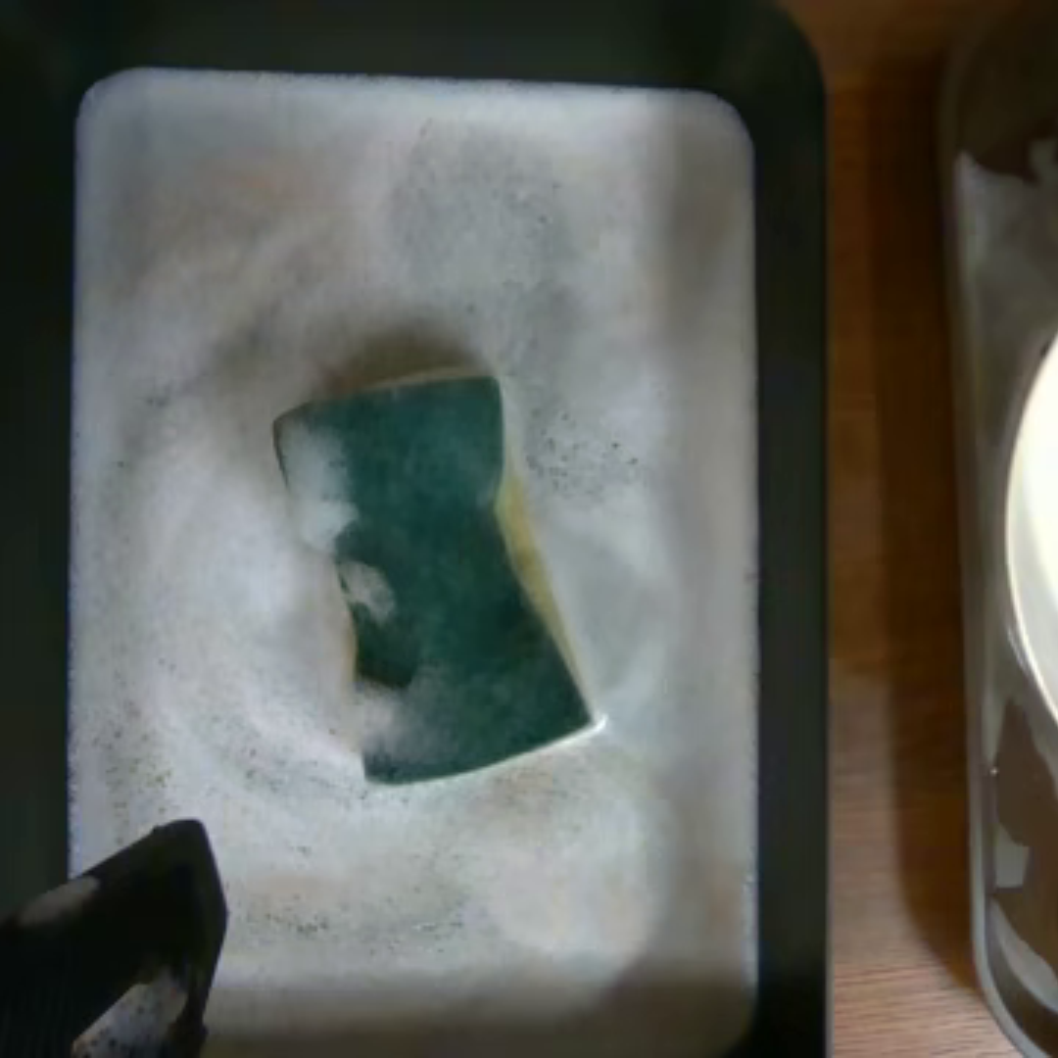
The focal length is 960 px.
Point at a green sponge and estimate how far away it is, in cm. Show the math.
Position in the image: (401, 483)
Edge pixels: (379, 388), (483, 765)
Span in the image = sqrt((483 - 379)^2 + (765 - 388)^2) = 391 px
Actual span: about 8.8 cm
Distance from the camera = focal length * actual span / span in the image = 960 * 8.8 / 391 = 21.6 cm
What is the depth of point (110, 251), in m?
0.237
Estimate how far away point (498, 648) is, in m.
0.216
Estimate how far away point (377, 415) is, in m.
0.210
